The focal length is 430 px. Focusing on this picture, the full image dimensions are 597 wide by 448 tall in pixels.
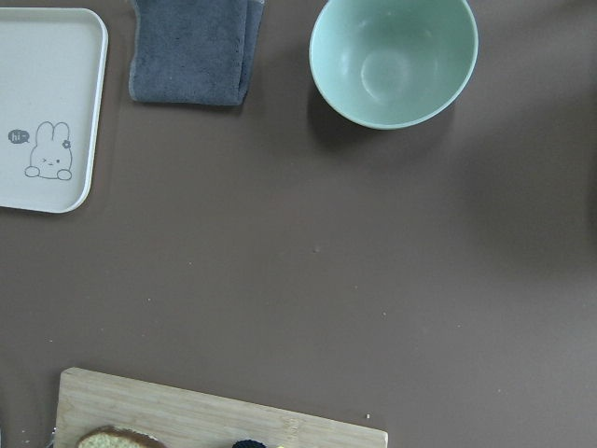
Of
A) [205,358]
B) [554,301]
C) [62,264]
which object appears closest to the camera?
[554,301]

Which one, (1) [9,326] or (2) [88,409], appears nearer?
(2) [88,409]

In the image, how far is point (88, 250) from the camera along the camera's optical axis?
461mm

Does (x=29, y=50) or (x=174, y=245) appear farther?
(x=29, y=50)

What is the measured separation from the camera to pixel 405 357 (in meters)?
0.390

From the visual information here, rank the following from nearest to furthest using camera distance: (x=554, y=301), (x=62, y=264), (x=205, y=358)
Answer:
1. (x=554, y=301)
2. (x=205, y=358)
3. (x=62, y=264)

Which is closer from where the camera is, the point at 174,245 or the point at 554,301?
the point at 554,301

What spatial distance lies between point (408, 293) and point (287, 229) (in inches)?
5.01

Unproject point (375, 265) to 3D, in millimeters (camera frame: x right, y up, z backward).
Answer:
(70, -40, -400)

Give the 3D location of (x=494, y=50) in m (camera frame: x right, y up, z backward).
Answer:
(0.176, 0.155, -0.389)

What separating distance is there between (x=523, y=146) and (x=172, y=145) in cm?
33.7

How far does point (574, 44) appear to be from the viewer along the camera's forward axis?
0.376m

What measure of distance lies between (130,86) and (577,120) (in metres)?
0.427

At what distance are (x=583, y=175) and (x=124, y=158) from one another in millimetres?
439

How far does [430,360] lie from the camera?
0.386 metres

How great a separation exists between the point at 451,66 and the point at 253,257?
0.249m

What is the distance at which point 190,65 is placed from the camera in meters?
0.439

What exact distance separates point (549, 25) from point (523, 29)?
2.2 centimetres

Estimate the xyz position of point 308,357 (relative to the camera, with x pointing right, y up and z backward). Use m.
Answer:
(0.008, -0.128, -0.408)

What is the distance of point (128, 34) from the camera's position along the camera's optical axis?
466 millimetres

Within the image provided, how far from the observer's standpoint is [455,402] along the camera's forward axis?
1.245 feet

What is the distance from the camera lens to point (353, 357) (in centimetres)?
40.0

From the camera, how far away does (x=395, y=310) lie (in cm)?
39.5
